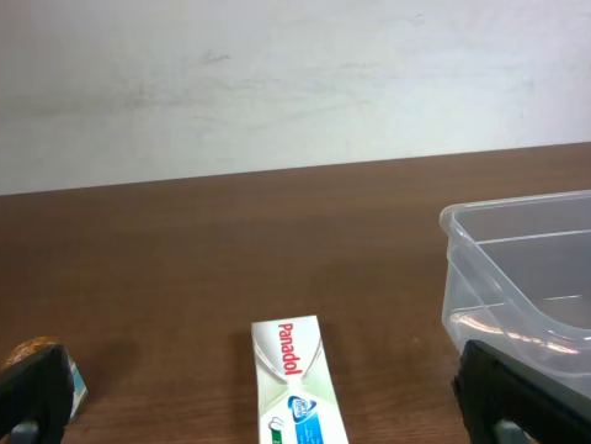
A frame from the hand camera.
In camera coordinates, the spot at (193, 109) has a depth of 0.56 m.
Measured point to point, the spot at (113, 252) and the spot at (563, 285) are 0.44 m apart.
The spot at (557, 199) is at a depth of 0.30 m.
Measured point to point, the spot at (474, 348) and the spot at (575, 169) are 0.60 m apart.
